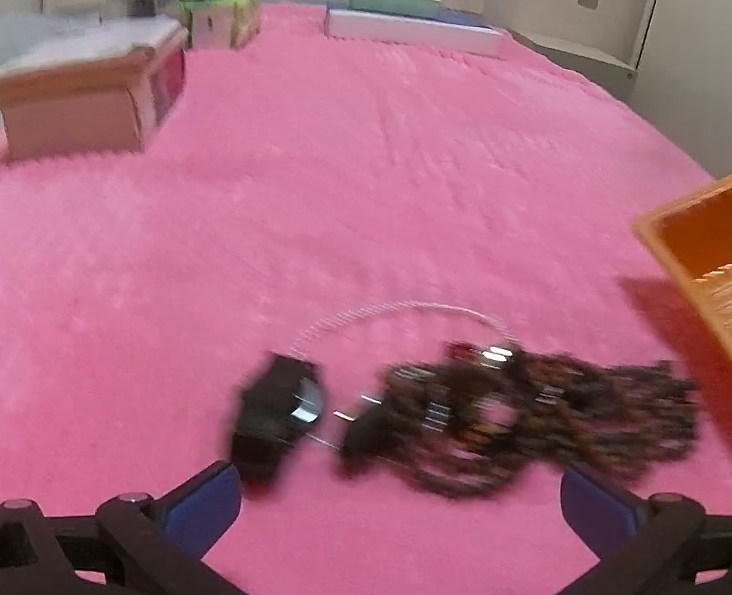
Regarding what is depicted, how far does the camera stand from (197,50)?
0.781 meters

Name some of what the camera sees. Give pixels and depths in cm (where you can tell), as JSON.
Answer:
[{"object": "thin pale necklace", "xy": [409, 313]}, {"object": "black watch", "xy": [281, 401], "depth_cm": 21.0}, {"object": "cardboard box", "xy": [89, 95], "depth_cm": 41.8}]

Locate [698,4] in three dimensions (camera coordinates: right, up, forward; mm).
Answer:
(1126, 1059, 1377)

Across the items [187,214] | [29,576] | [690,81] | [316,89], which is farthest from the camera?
[690,81]

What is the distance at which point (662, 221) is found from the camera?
32.6 cm

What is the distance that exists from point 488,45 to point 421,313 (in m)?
0.848

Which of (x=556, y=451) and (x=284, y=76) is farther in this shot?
(x=284, y=76)

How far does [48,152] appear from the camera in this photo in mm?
442

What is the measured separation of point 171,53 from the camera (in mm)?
530

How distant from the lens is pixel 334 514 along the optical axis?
199 millimetres

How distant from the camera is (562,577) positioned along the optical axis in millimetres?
179

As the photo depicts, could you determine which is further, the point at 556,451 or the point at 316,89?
the point at 316,89

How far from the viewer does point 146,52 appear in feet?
1.358

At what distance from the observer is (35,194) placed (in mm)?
389

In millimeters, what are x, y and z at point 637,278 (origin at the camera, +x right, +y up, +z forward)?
(204, 17, 364)

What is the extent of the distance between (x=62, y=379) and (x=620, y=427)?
28.4 cm

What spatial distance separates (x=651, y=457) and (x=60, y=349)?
309mm

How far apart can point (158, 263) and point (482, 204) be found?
25.6 centimetres
